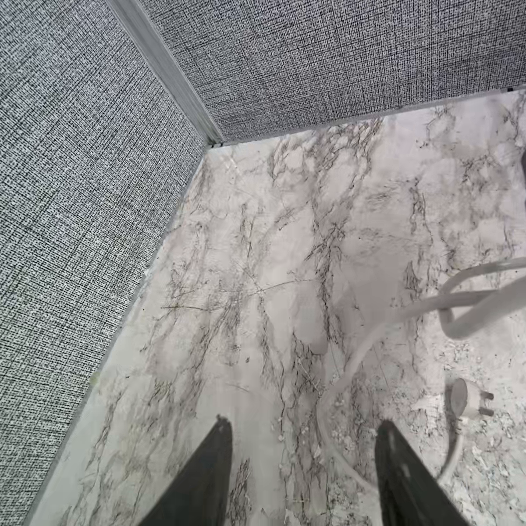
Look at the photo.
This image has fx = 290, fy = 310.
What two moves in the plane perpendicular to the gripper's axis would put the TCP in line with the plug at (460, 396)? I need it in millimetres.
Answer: right by 167 mm; down by 157 mm
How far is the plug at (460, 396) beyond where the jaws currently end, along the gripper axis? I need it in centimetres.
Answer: 15.1 cm
